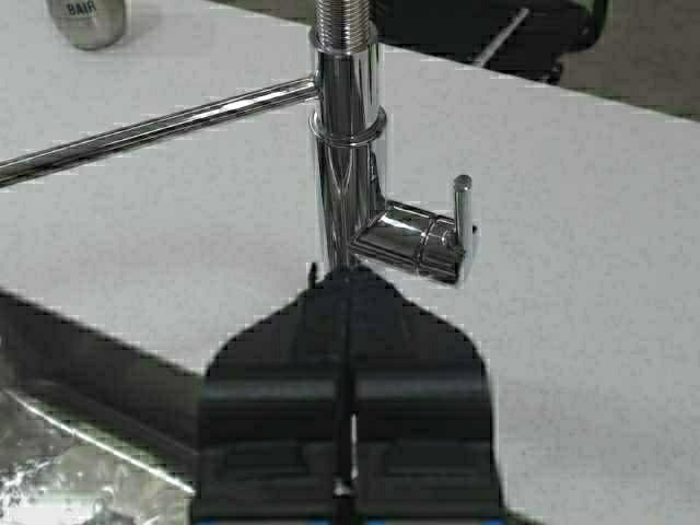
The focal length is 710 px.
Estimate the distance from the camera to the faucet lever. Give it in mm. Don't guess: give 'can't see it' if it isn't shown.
It's roughly 351 mm from the lens.
